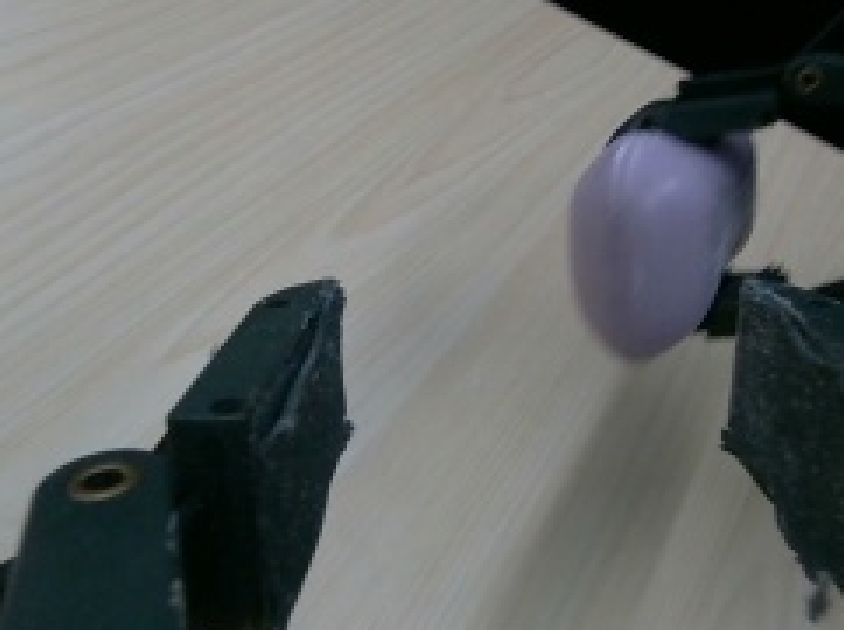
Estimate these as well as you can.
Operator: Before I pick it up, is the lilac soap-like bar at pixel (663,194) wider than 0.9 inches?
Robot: Yep.
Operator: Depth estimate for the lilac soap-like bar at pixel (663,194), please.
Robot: 6 inches.
